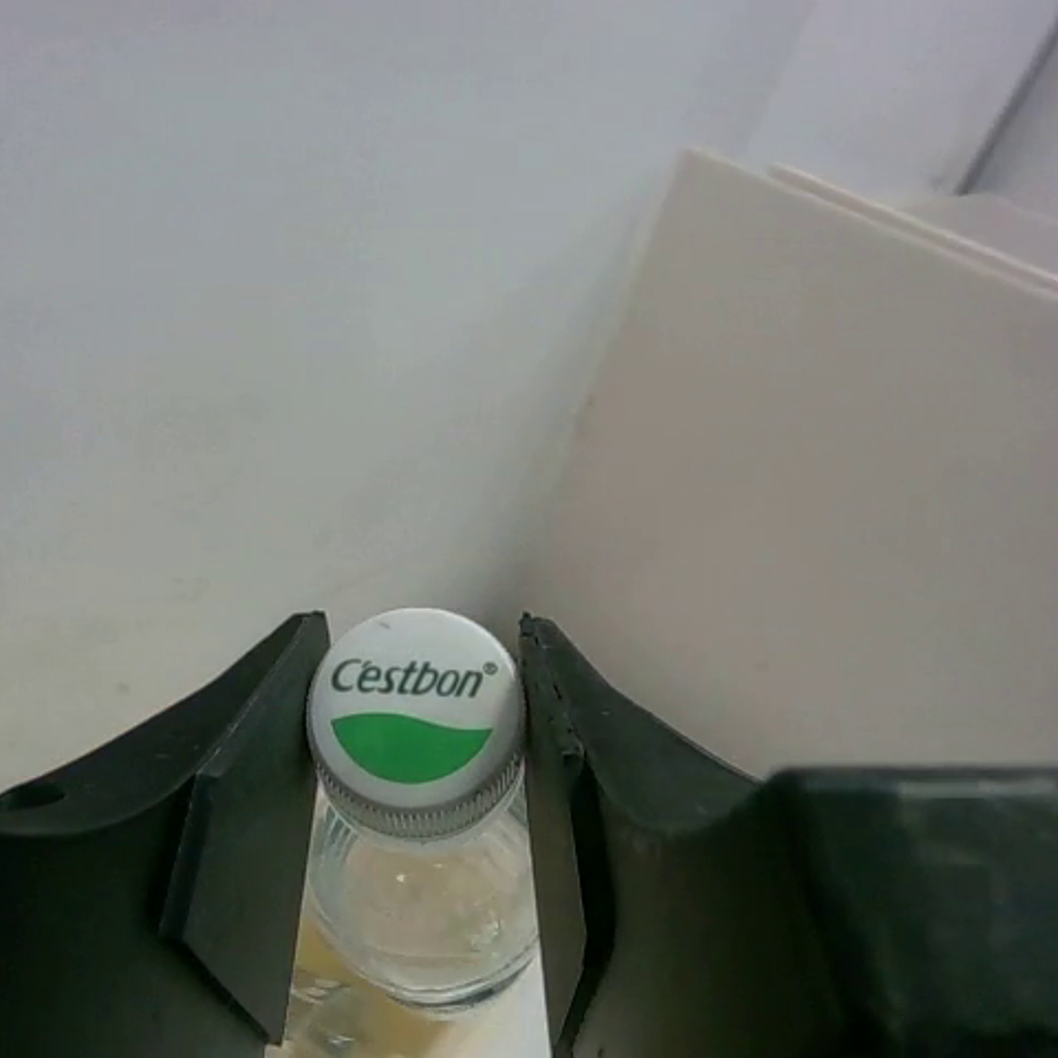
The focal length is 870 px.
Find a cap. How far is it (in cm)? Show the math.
Location: (415, 721)
Endpoints: (415, 609), (415, 838)
Apparent size = 838 - 609 = 229 px
True size ≈ 3.7 cm
Distance from the camera = focal length × true size / apparent size = 870 × 3.7 / 229 = 14.1 cm
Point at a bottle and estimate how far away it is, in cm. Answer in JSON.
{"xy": [450, 792], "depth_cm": 13.8}
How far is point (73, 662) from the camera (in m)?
0.542
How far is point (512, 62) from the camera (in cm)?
55.7
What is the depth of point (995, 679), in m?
0.734
